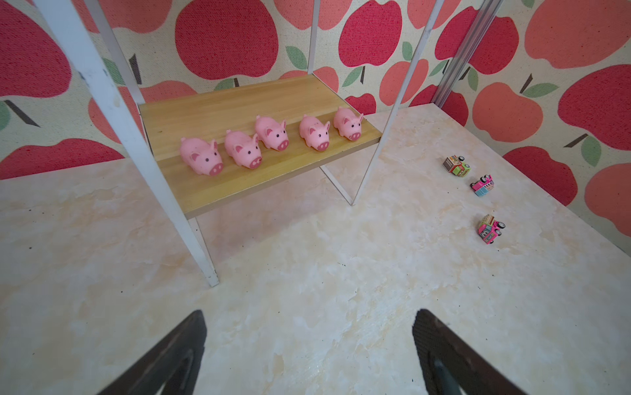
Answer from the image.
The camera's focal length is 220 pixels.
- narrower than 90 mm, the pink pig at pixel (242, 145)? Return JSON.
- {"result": true}
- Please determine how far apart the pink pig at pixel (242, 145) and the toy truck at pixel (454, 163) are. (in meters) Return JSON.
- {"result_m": 0.525}
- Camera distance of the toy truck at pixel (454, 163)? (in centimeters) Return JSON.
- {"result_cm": 54.1}
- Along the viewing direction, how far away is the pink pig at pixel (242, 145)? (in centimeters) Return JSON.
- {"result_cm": 23.6}
